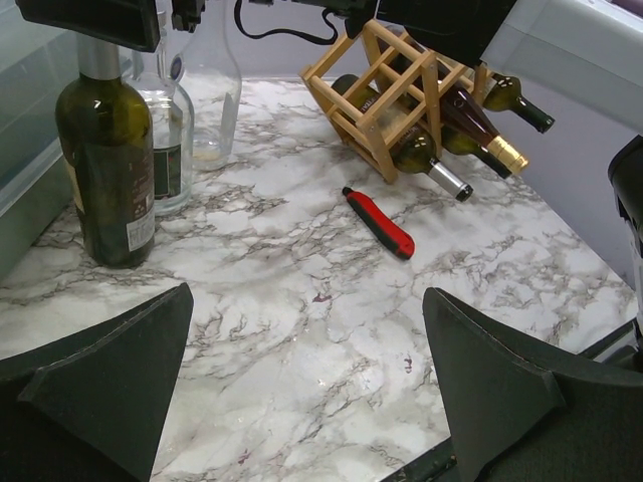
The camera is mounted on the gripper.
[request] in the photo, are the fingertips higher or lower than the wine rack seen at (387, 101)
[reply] The fingertips are lower in the photo.
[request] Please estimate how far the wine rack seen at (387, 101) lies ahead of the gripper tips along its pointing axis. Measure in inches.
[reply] The axial distance from the jaws to the wine rack seen at (387, 101) is 14.6 inches.
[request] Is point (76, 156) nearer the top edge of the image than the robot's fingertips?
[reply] Yes.
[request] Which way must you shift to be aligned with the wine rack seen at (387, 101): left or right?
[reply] Relative to my fingers, the wine rack seen at (387, 101) is on my right.
